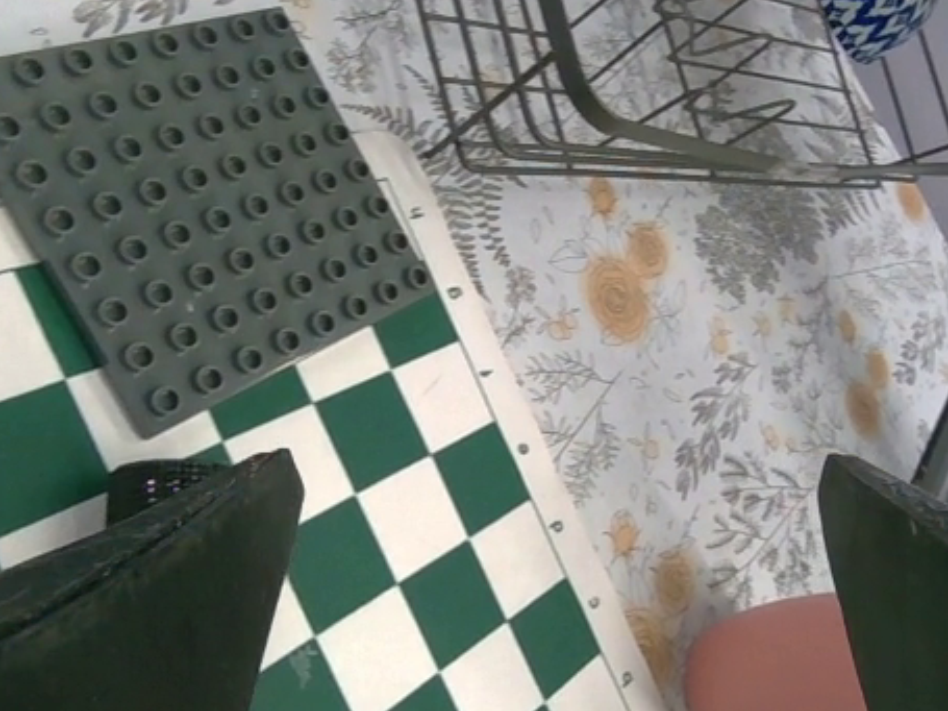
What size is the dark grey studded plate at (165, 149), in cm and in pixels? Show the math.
Actual size ≈ 12.4 cm
Opposite edges: (104, 40), (282, 365)
Apparent size = √((282 - 104)² + (365 - 40)²) = 371 px
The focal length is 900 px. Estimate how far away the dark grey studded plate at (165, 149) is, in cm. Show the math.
Distance from the camera = focal length × actual size / apparent size = 900 × 12.4 / 371 = 30.1 cm
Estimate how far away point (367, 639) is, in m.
0.320
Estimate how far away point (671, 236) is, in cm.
49.6
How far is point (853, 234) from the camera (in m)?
0.632
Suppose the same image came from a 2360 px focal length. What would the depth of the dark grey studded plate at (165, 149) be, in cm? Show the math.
Distance from the camera = focal length × actual size / apparent size = 2360 × 12.4 / 371 = 78.9 cm
